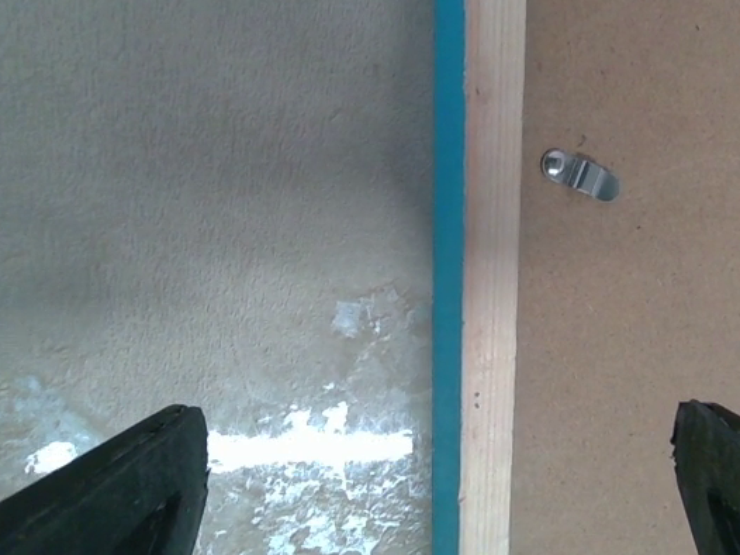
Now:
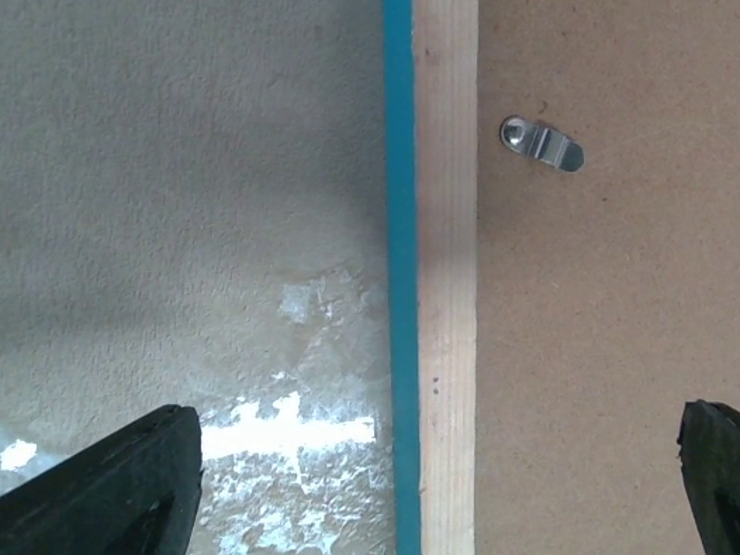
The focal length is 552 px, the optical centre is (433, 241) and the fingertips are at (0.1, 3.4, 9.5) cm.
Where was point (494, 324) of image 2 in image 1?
[532, 344]
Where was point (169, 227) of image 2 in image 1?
[237, 246]
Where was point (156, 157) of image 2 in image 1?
[228, 182]
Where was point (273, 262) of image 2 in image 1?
[328, 280]
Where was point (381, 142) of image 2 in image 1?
[430, 171]
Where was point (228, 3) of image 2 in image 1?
[297, 45]
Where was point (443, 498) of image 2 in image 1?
[481, 508]
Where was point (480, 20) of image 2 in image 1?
[526, 62]
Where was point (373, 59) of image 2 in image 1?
[424, 95]
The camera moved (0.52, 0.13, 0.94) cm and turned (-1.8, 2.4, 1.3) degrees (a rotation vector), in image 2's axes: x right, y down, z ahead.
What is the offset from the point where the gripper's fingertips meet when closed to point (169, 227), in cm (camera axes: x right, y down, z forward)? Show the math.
Match in image 1: (237, 246)
Lens distortion: small
Without the rotation = (237, 246) rotated by (1.8, -2.4, -1.3) degrees = (211, 233)
Disparity in x = 211 - 169 = 42 px
Pixels from centre = 211 - 433 = -222 px
Depth = (focal length * move right - pixels from centre * move ahead) / disparity = (552 * 0.52 - (-222) * 0.94) / 42 = (287.04 - (-208.68)) / 42 = 495.72 / 42 = 11.8 cm
Right of the camera = (x - centre x) * depth / focal length = (169 - 433) * 11.8 / 552 = -5.6 cm
Down from the camera = (y - centre y) * depth / focal length = (227 - 241) * 11.8 / 552 = -0.3 cm
From the fingertips = (right, down, depth) - fingertips = (-5.6, -0.3, 11.8) - (0.1, 3.4, 9.5) = (-5.7, -3.7, 2.3) cm
Would the fingertips close on that exact spot? no
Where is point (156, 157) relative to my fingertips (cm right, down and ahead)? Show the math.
Match in image 1: (228, 182)
Lens distortion: small
Without the rotation = (228, 182) rotated by (1.8, -2.4, -1.3) degrees = (199, 168)
Disparity in x = 199 - 156 = 43 px
Pixels from centre = 199 - 433 = -234 px
Depth = (focal length * move right - pixels from centre * move ahead) / disparity = (552 * 0.52 - (-234) * 0.94) / 43 = (287.04 - (-219.96)) / 43 = 507 / 43 = 11.8 cm
Right of the camera = (x - centre x) * depth / focal length = (156 - 433) * 11.8 / 552 = -5.9 cm
Down from the camera = (y - centre y) * depth / focal length = (157 - 241) * 11.8 / 552 = -1.8 cm
From the fingertips = (right, down, depth) - fingertips = (-5.9, -1.8, 11.8) - (0.1, 3.4, 9.5) = (-6.0, -5.2, 2.3) cm
Would the fingertips close on that exact spot? no
